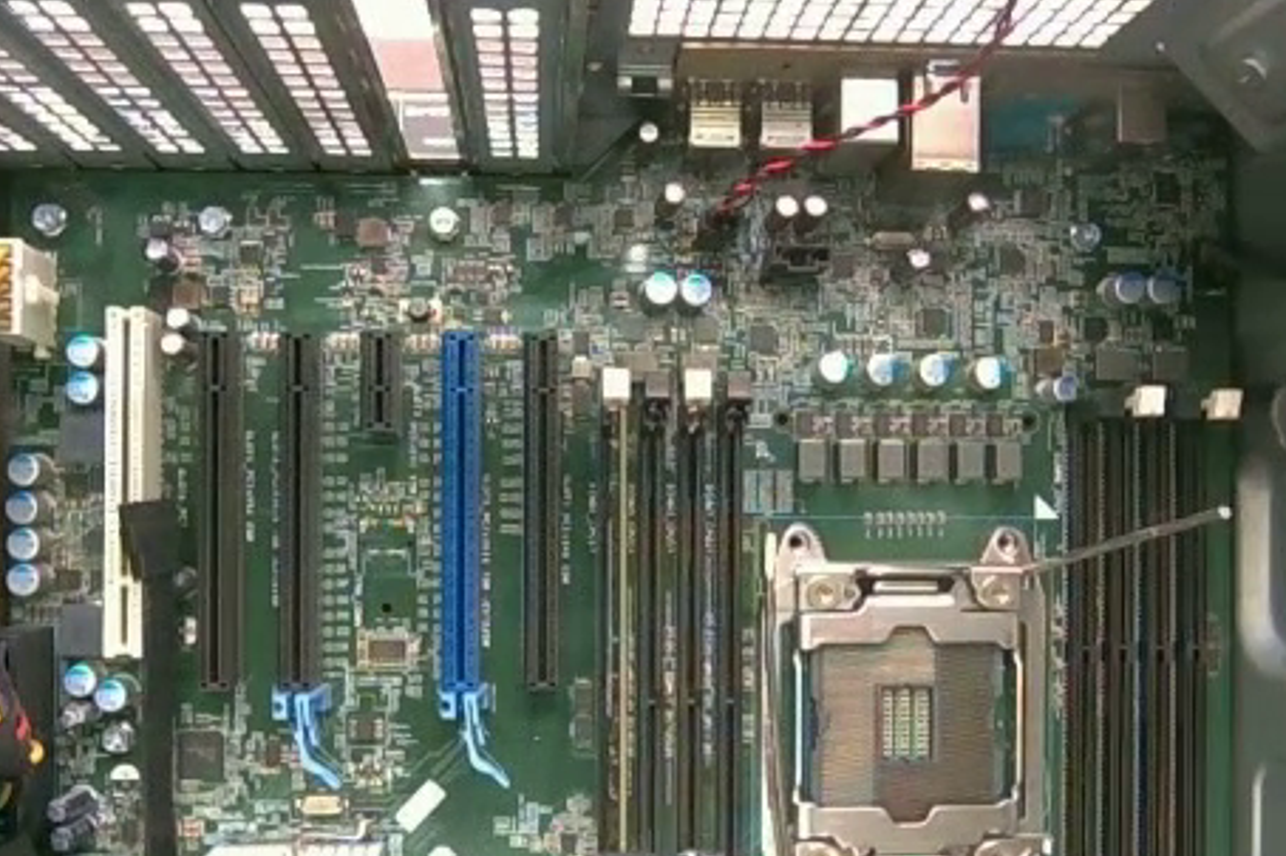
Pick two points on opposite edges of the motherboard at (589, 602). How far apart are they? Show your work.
Actual size ≈ 32.1 cm
Opposite edges: (21, 620), (1230, 583)
Size in the image = √((1230 - 21)² + (620 - 583)²) = 1210 px
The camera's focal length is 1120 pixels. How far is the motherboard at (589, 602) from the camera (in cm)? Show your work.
Distance = focal length × actual size / size in the image = 1120 × 32.1 / 1210 = 29.7 cm
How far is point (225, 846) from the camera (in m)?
0.28
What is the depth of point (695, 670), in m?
0.29
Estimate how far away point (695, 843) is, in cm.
29.0
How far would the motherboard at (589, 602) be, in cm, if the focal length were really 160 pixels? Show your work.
Distance = focal length × actual size / size in the image = 160 × 32.1 / 1210 = 4.2 cm
